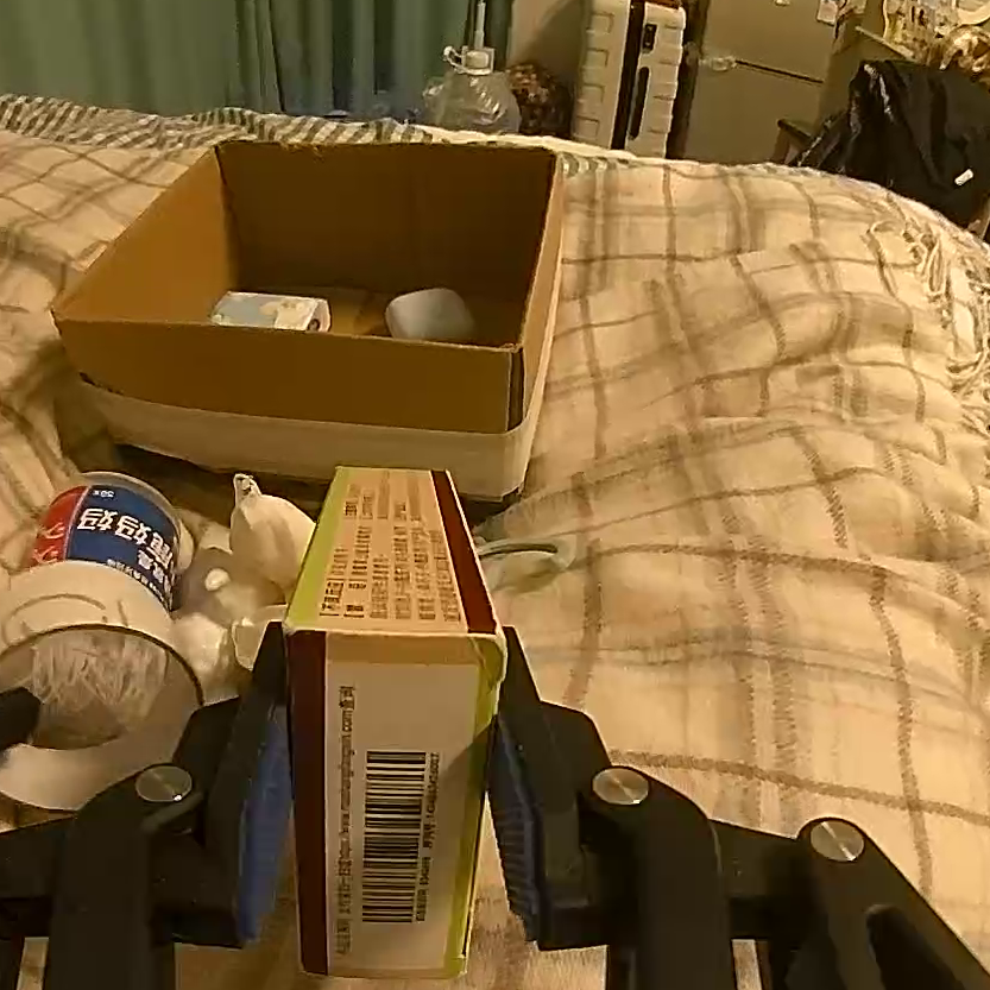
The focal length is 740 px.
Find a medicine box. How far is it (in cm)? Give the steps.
Position in the image: (392, 730)
Opposite edges: (292, 723), (492, 723)
Apparent span = 492 - 292 = 200 px
Actual span: about 2.7 cm
Distance from the camera = focal length * actual span / apparent span = 740 * 2.7 / 200 = 10.0 cm
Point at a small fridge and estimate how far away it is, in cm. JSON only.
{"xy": [761, 52], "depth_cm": 162.0}
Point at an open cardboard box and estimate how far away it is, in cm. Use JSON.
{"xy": [321, 361], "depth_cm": 28.8}
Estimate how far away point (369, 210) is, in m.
0.438
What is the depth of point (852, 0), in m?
1.627
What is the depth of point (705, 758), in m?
0.161
